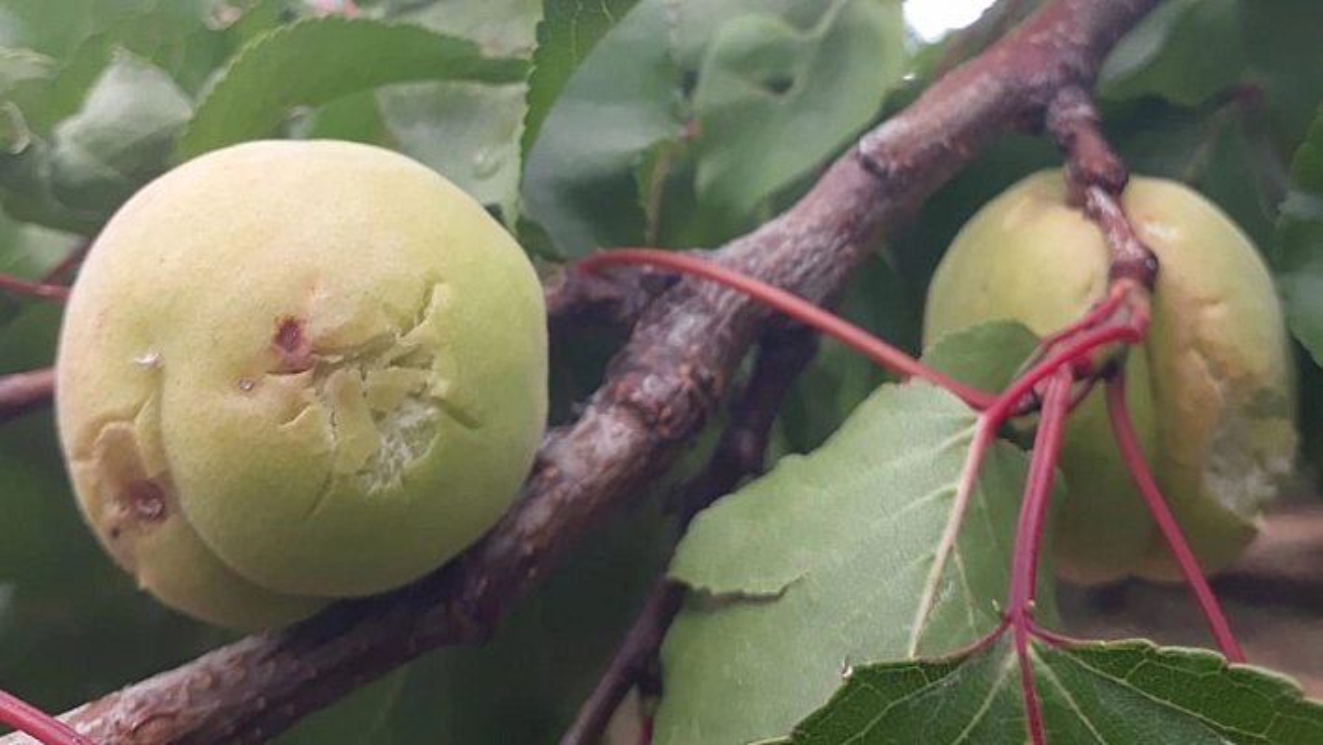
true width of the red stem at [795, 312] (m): 0.002
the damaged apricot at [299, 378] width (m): 0.040
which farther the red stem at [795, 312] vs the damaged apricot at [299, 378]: red stem
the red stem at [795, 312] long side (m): 0.042
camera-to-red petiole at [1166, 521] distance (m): 0.164
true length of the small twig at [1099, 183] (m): 0.023
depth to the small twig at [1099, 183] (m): 0.187
